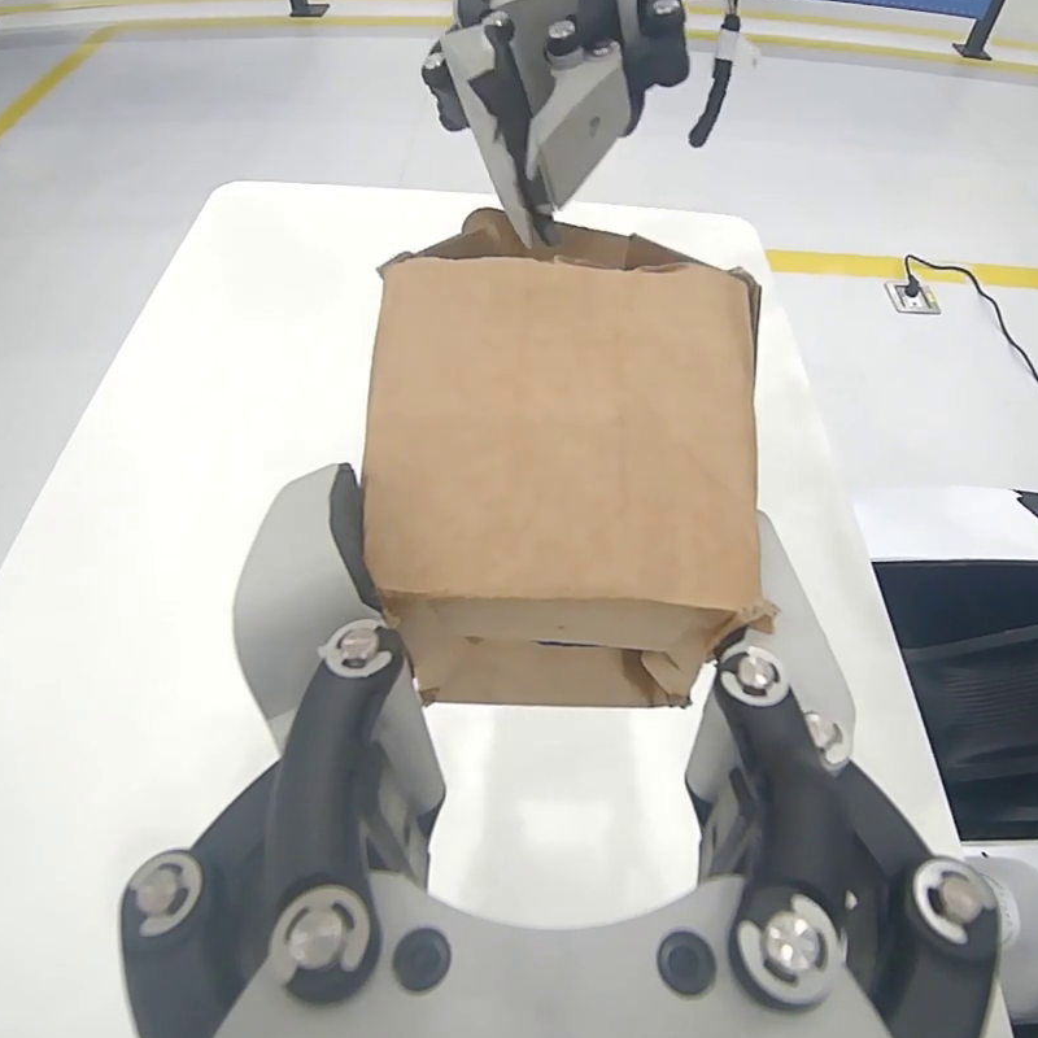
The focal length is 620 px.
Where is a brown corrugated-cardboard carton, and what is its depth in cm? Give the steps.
Location: (563, 424)
Edge pixels: (365, 458), (755, 458)
Apparent span = 755 - 365 = 390 px
True span ~ 7.1 cm
Distance = focal length * true span / apparent span = 620 * 7.1 / 390 = 11.3 cm
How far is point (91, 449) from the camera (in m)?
0.450
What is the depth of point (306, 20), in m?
2.519
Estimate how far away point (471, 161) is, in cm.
191.4
